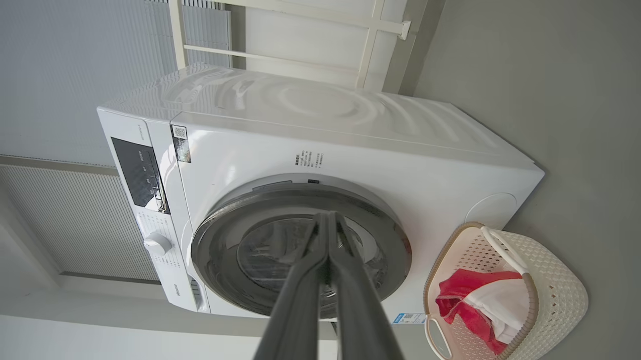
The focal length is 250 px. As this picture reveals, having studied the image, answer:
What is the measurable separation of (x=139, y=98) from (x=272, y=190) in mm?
318

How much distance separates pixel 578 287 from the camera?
372 mm

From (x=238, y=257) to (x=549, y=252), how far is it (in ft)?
1.978

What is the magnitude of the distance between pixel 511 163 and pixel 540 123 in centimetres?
17.7

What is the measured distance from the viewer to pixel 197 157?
442 mm

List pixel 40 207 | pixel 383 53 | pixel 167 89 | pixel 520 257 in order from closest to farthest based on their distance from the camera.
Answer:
1. pixel 520 257
2. pixel 167 89
3. pixel 383 53
4. pixel 40 207

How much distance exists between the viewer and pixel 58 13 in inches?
40.83

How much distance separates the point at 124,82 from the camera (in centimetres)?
118.5

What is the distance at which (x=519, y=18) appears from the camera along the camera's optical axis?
2.016 ft

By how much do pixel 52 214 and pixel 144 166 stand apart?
1833mm

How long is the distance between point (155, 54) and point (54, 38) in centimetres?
49.1

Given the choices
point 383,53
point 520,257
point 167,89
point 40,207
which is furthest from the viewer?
point 40,207

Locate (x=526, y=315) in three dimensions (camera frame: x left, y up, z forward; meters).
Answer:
(-0.356, -0.199, 0.409)

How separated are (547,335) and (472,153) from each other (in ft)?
1.058

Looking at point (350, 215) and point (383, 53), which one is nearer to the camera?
point (350, 215)

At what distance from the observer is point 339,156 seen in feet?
1.427

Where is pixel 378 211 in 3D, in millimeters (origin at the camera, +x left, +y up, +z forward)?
(-105, -22, 439)

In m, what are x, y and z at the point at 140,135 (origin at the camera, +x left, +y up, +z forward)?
(0.311, 0.113, 0.424)

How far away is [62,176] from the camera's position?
4.692ft

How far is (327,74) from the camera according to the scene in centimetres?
120.4

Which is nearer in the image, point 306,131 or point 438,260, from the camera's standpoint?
point 306,131

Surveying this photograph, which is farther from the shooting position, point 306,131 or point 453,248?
point 453,248

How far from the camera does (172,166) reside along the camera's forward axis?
453 millimetres
